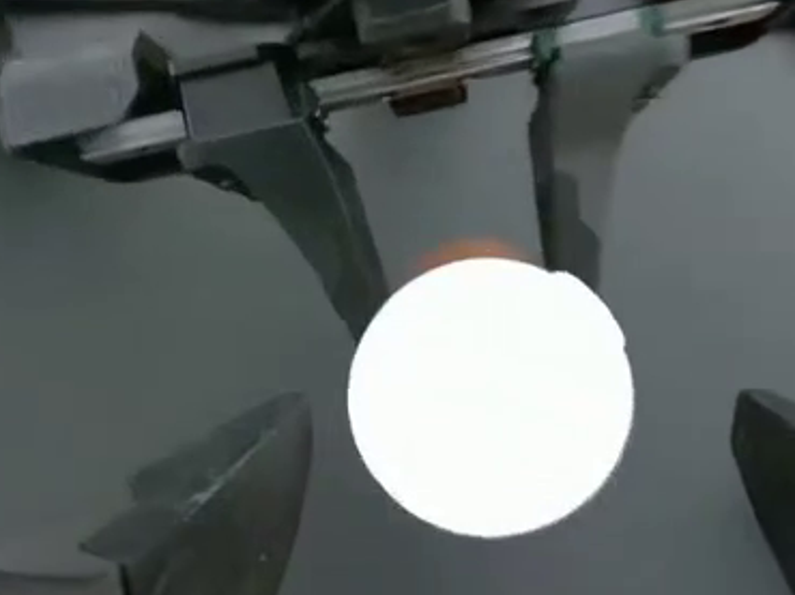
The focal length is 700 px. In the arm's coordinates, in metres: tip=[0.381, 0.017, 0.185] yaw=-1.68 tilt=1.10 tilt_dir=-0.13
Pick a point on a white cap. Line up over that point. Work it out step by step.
White cap: at (493, 400)
Going straight down, the gripper lands at: (522, 415)
Error right in the image ~ -0.005 m
Error up in the image ~ -0.001 m
Image right, in the arm's axes = (cos(yaw), sin(yaw)) = (cos(-1.68), sin(-1.68)) = (-0.109, -0.994)
Image up, in the arm's axes = (-sin(yaw), cos(yaw)) = (0.994, -0.109)
Move = error right * image right + error up * image up = -0.005 * (-0.109, -0.994) + (-0.001) * (0.994, -0.109) = (0.000, 0.005) m
New position = tip + move = (0.381, 0.017) + (0.000, 0.005) = (0.381, 0.022) m
Distance to move = sqrt(0.000**2 + 0.005**2) = 0.005 m
Lined up before moving (within 0.02 m)? 0.005 < 0.02, so yes
